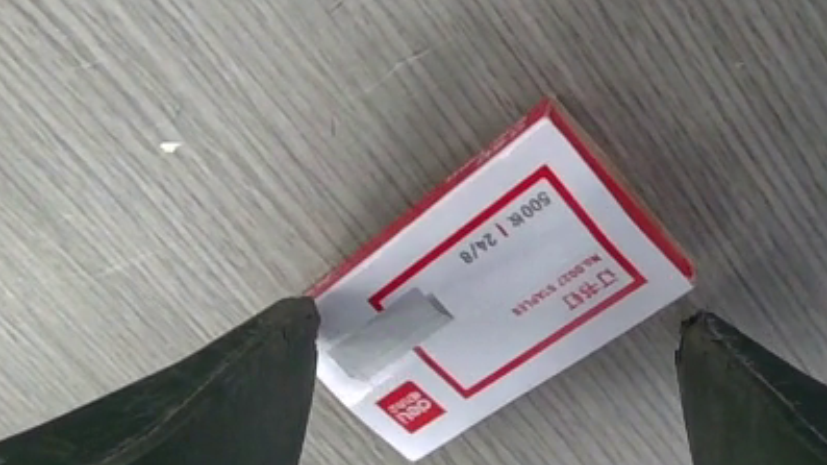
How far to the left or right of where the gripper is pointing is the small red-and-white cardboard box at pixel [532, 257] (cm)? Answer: 0.7 right
